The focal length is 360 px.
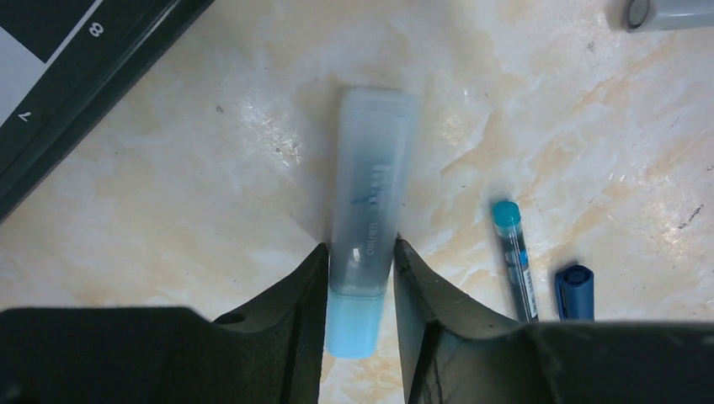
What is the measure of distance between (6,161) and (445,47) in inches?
5.34

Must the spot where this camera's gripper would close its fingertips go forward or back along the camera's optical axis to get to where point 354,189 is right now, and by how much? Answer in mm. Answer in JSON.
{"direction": "back", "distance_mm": 30}

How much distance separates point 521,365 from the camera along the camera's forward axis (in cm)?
4.1

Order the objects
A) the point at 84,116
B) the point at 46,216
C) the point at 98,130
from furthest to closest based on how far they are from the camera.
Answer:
1. the point at 46,216
2. the point at 98,130
3. the point at 84,116

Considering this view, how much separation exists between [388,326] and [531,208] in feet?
0.291

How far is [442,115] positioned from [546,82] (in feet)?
0.109

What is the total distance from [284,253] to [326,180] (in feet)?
0.134

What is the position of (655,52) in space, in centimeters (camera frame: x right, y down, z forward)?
(8.8, -4.5, 10.8)

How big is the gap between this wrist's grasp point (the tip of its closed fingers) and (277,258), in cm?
3.7

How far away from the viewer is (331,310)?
14.5 cm

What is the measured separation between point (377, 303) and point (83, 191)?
12.1 cm

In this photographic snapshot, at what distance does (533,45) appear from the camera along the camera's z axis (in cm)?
10.7

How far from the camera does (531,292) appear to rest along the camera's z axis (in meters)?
0.154

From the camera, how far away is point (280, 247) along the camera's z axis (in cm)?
15.2

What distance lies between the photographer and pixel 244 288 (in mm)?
165

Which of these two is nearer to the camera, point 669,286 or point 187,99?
point 187,99

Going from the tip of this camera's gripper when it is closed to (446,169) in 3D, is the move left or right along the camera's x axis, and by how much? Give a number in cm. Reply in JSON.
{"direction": "right", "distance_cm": 3.0}

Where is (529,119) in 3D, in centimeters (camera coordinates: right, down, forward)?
(5.5, -2.7, 12.0)

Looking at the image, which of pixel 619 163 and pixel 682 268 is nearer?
pixel 619 163

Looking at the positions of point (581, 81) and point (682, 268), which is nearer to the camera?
point (581, 81)

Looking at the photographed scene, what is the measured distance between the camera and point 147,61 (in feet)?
0.311

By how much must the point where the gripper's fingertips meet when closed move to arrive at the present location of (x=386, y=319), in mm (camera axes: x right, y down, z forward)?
(12, 38, 27)

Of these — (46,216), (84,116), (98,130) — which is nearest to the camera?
(84,116)

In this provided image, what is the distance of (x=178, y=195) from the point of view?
138 millimetres

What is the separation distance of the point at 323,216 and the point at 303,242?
0.016 m

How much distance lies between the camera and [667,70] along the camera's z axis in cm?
11.1

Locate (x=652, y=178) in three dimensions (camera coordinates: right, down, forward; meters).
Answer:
(0.106, -0.008, 0.132)
